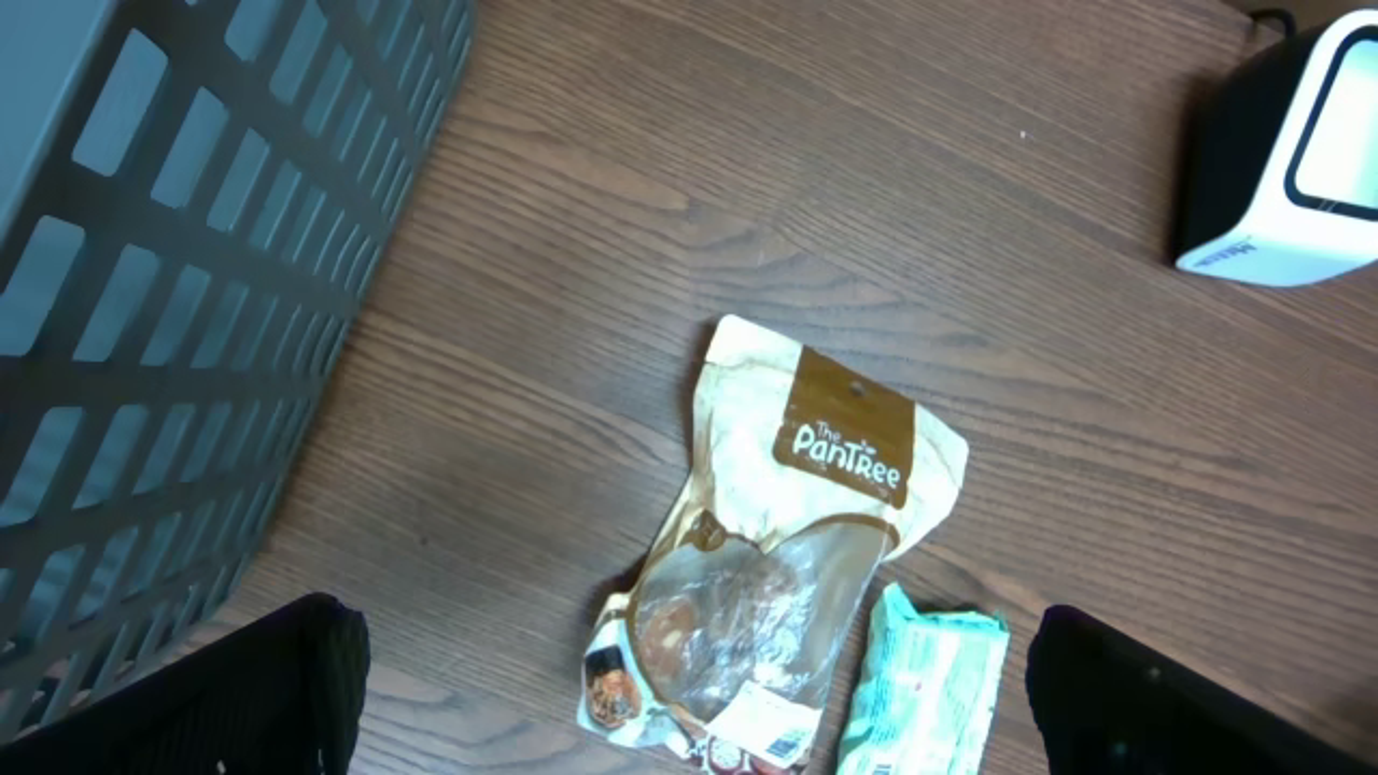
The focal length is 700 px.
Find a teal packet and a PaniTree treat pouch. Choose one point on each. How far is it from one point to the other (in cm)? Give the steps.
Teal packet: at (926, 692), depth ≈ 35.6 cm
PaniTree treat pouch: at (825, 476), depth ≈ 33.2 cm
Difference across the image ≈ 12.7 cm
Depth difference = 35.6 − 33.2 = 2.4 cm
Total distance = √(difference across the image² + depth difference²) = √(12.7² + 2.4²) = 12.9 cm
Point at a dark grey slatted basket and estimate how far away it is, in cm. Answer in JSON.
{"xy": [218, 132], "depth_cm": 16.5}
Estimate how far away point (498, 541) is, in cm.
35.7
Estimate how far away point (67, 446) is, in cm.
15.5
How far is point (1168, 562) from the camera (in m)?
0.407
